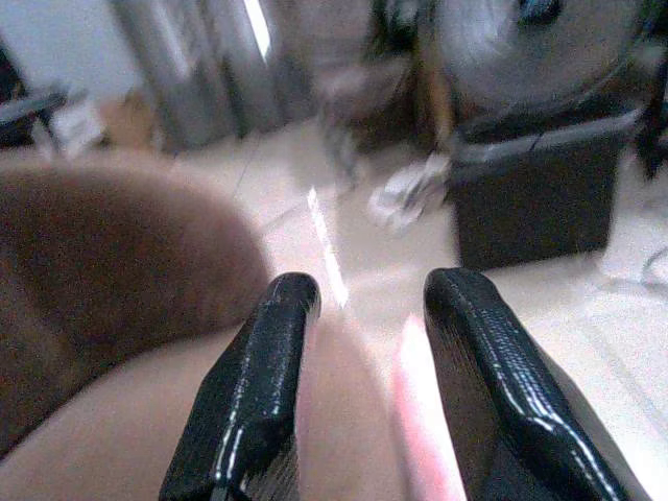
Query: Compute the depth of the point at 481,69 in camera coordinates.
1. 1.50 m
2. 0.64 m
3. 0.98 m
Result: 3
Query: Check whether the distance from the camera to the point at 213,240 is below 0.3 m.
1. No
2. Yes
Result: 1
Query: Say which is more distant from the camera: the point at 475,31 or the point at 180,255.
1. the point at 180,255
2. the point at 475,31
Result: 2
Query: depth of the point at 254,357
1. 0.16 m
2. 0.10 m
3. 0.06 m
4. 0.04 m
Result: 3
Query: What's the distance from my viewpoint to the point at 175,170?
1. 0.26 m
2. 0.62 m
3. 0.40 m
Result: 2
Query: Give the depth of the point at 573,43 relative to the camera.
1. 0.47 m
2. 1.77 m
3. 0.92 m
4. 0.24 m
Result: 3
